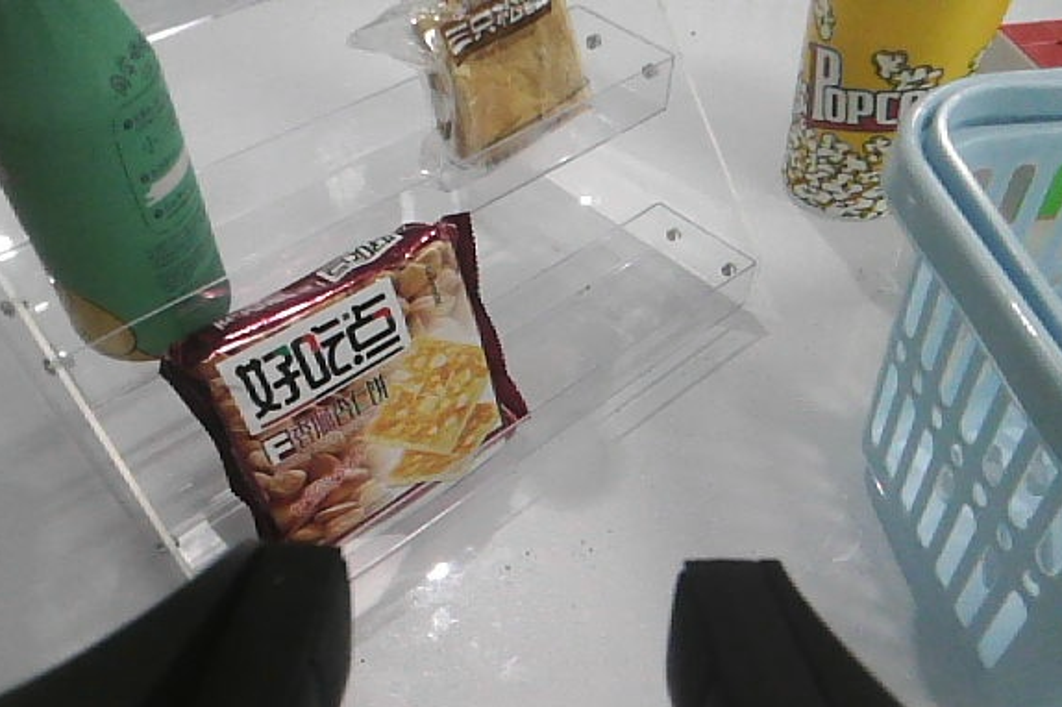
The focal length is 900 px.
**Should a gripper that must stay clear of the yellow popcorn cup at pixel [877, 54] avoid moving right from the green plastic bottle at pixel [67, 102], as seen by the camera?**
Yes.

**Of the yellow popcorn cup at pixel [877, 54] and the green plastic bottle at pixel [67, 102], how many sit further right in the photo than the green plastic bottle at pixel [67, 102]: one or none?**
One.

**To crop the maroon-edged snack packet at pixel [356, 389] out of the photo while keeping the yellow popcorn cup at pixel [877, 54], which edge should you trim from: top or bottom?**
Bottom.

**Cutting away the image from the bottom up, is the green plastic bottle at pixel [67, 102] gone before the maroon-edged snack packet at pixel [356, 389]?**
No.

